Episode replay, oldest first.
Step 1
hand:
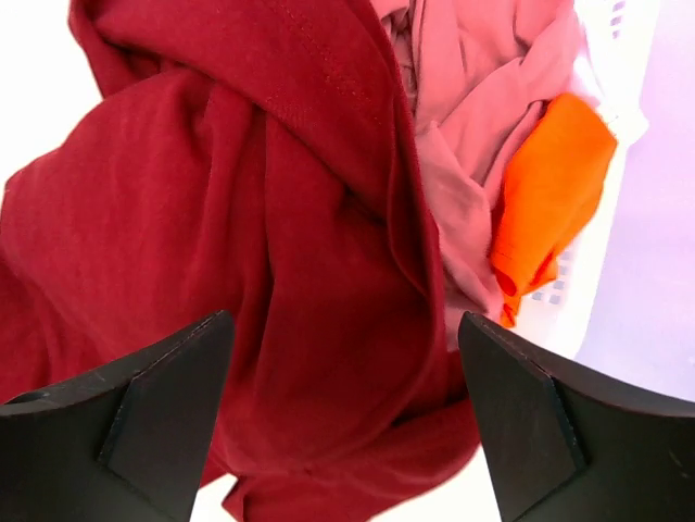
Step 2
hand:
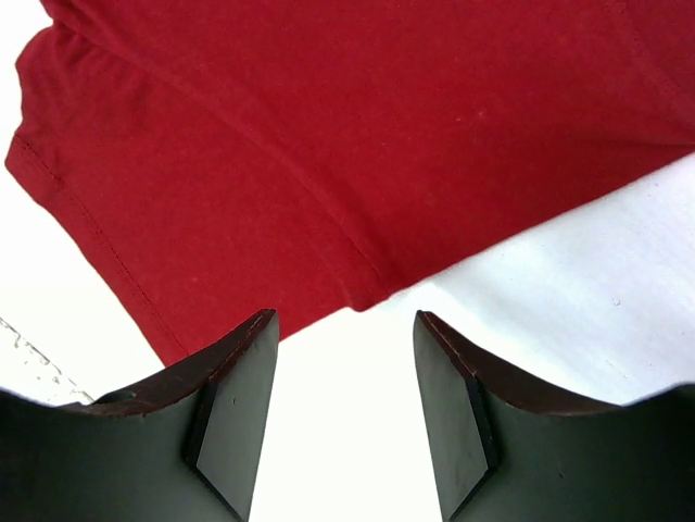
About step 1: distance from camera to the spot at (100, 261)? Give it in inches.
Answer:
Approximately 6.6 inches
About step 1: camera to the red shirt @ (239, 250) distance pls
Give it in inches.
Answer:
Approximately 6.6 inches
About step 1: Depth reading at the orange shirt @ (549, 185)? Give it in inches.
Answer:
Approximately 9.7 inches
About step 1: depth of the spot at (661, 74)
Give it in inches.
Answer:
Approximately 12.7 inches
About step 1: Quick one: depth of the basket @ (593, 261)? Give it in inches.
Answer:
Approximately 11.3 inches
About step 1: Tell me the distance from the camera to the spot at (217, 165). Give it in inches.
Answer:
Approximately 6.4 inches
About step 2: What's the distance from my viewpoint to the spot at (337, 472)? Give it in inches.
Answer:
Approximately 10.7 inches
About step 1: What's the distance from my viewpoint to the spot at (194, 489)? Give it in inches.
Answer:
Approximately 4.4 inches
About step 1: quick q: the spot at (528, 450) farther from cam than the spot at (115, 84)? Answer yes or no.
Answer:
No
